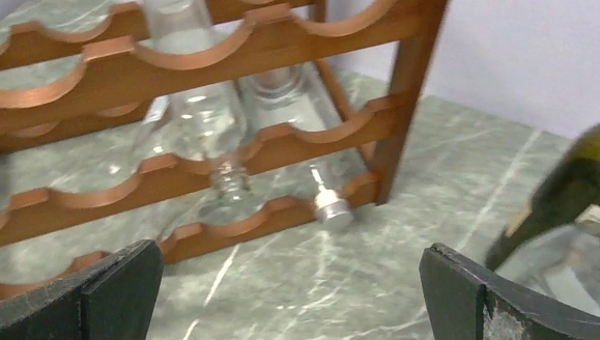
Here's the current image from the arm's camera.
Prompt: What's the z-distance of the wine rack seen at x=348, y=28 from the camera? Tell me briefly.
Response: Roughly 0.300 m.

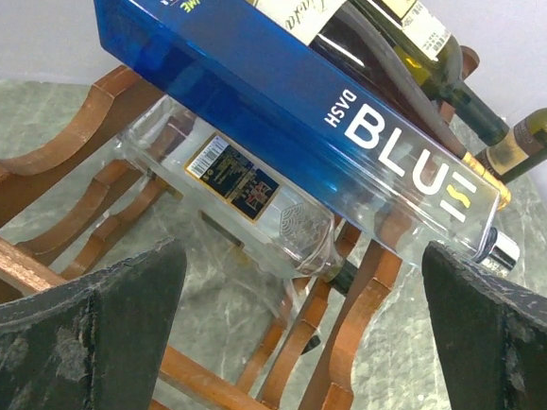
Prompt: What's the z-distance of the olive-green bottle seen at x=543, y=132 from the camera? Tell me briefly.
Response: Roughly 0.574 m.

